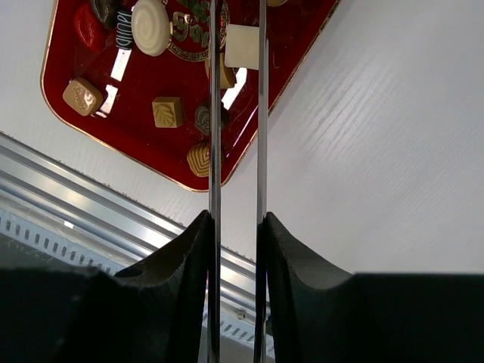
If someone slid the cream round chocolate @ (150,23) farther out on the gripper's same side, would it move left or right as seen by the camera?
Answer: Left
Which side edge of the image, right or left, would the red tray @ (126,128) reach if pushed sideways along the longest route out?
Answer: Right
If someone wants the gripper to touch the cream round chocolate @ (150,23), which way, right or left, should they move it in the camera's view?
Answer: Left
